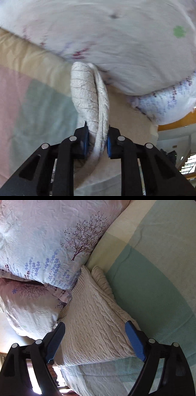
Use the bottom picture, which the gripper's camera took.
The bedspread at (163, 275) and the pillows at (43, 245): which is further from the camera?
pillows

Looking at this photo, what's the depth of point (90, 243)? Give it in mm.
199

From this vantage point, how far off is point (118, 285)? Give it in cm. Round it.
15

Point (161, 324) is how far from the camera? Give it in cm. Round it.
9

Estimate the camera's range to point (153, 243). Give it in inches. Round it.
4

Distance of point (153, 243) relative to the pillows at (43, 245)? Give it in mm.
221

